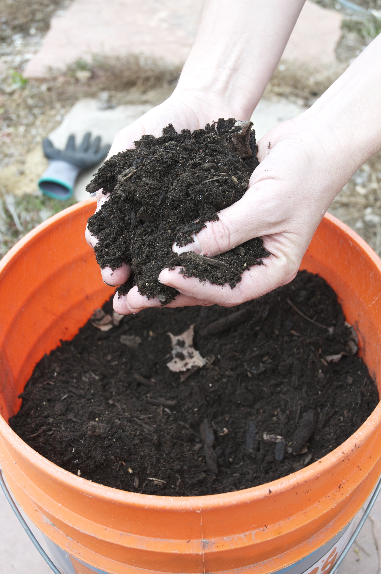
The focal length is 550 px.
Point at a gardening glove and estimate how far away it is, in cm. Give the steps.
Position in the image: (69, 164)
Edge pixels: (41, 190), (98, 136)
Size in pixels = √((98 − 41)² + (190 − 136)²) = 79 px
Physical size ≈ 13.5 cm
Distance from the camera = focal length × physical size ÷ size in pixels = 550 × 13.5 ÷ 79 = 94.0 cm
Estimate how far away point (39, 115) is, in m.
1.101
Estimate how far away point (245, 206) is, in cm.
41.8
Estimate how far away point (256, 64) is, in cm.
52.1
